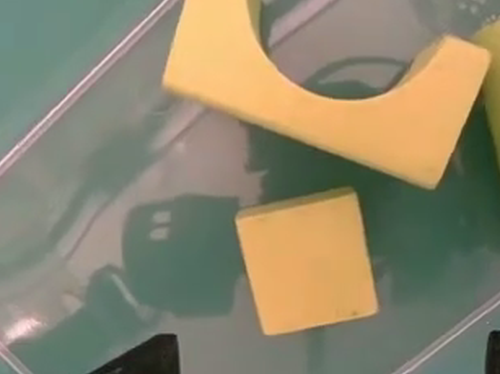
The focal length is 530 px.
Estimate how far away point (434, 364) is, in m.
0.152
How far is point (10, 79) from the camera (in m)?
0.135
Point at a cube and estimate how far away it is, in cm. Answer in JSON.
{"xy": [306, 263], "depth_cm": 12.9}
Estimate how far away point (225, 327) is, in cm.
15.1
